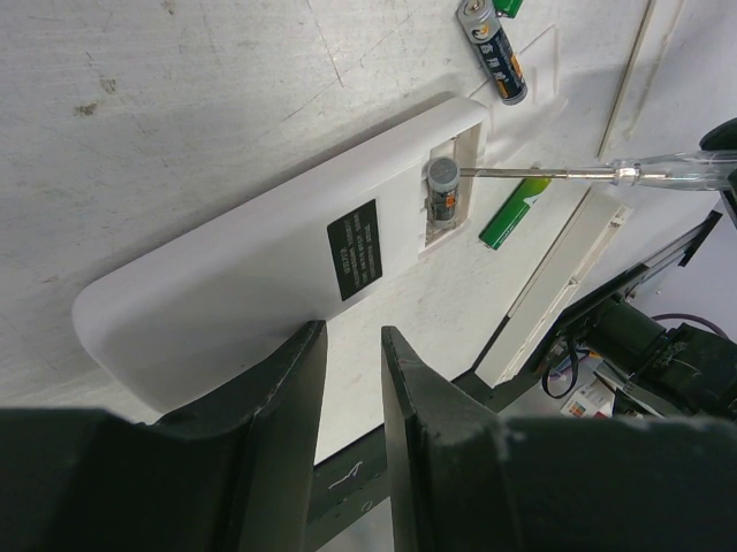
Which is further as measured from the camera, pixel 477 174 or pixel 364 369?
pixel 364 369

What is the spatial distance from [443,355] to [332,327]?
12.3cm

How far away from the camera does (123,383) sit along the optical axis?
4.26 inches

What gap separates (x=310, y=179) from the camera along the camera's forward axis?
0.400 feet

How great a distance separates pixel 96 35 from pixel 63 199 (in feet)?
0.111

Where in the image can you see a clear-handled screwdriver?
[645, 170]

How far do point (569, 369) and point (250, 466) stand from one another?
522 mm

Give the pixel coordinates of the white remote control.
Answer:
(252,265)

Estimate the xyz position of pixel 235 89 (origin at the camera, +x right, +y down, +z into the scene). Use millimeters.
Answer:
(-30, -44, 104)

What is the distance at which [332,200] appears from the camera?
0.119 metres

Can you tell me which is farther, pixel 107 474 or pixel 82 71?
pixel 82 71

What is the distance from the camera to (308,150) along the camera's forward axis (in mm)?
127

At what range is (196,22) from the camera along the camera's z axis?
0.298ft

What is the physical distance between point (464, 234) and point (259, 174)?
0.382 feet

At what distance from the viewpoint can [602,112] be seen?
0.228m

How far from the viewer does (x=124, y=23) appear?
0.274 ft

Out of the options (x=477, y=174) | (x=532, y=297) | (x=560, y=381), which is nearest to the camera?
(x=477, y=174)

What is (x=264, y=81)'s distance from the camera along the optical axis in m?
0.107

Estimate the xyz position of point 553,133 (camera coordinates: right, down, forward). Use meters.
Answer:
(0.087, -0.069, 0.210)
